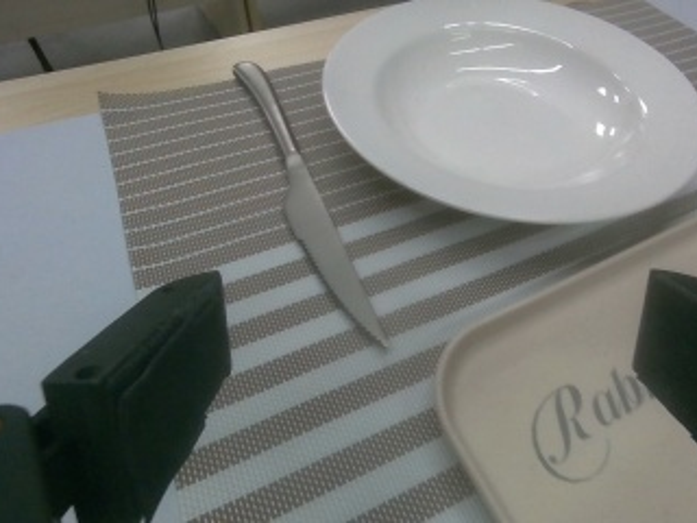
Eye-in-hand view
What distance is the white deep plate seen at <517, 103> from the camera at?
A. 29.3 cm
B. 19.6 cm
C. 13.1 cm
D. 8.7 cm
A. 29.3 cm
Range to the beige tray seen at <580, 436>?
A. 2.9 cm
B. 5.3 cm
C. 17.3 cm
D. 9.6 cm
C. 17.3 cm
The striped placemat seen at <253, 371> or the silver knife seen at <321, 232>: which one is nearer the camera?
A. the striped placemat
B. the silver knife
A. the striped placemat
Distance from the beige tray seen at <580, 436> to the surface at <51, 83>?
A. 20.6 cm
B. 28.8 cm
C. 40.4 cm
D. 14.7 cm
C. 40.4 cm
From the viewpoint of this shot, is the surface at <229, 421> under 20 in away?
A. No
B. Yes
B. Yes
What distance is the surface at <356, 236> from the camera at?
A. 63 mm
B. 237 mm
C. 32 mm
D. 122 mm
B. 237 mm
